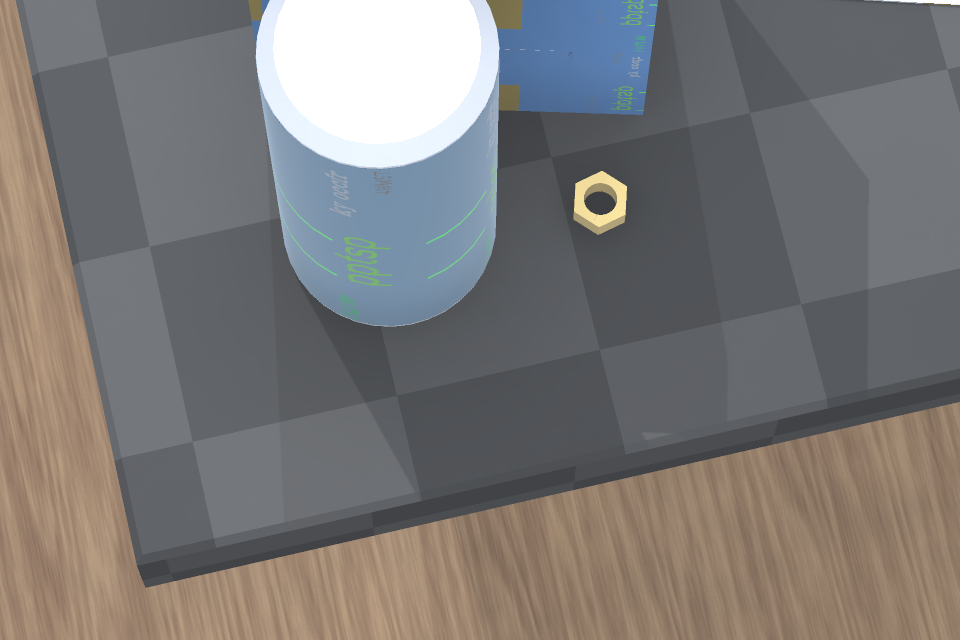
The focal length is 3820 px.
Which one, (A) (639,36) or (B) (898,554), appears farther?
(B) (898,554)

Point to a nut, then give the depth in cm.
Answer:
(605, 186), 95.4 cm

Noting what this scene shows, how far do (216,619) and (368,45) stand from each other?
107.4 centimetres

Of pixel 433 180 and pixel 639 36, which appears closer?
pixel 433 180

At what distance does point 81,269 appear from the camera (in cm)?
95.2

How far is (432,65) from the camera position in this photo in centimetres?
82.5

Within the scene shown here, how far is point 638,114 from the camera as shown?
0.96 meters

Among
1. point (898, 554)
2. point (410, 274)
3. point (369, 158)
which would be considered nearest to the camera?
point (369, 158)

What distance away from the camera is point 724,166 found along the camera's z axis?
3.150 ft

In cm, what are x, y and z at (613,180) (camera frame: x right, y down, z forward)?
(3.3, -3.5, 95.2)

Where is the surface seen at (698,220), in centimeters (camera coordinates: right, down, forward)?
(5.5, -2.5, 95.6)

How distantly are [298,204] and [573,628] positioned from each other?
1.02 metres

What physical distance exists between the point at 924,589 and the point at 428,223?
1.05 metres

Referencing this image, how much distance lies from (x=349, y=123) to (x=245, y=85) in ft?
0.49

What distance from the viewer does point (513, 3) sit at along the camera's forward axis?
0.89m

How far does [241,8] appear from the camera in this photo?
3.188ft

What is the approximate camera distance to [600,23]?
901mm

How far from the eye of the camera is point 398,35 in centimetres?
82.7
